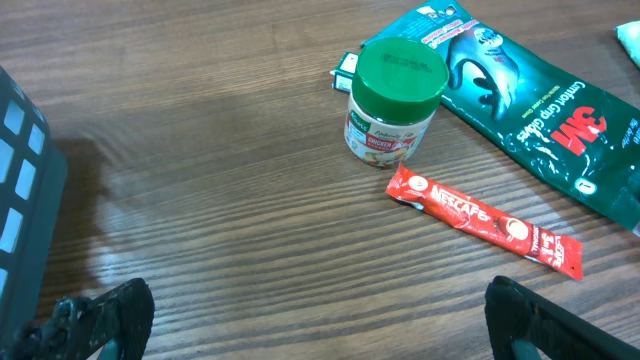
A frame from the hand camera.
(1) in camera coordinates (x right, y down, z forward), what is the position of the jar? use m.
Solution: 0.055, -0.072, 0.224
